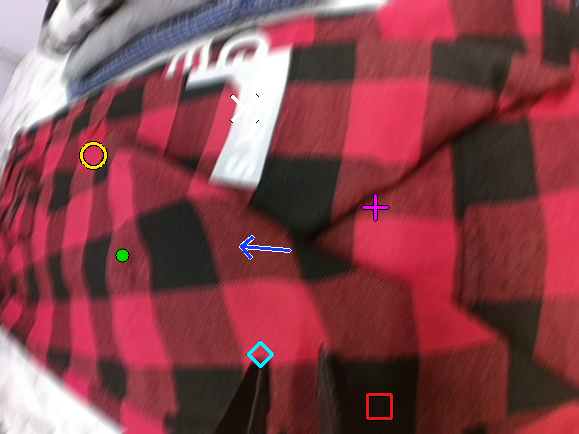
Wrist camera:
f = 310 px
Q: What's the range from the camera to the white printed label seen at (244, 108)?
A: 15.3 cm
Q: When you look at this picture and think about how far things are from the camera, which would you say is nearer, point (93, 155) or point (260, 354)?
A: point (260, 354)
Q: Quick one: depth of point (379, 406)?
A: 9.6 cm
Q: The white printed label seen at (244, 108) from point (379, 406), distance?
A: 14.7 cm
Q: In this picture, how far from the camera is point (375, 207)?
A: 11.9 cm
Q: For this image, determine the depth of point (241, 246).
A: 11.8 cm
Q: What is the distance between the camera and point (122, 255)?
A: 15.2 cm
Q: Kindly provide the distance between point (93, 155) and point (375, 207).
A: 21.0 cm
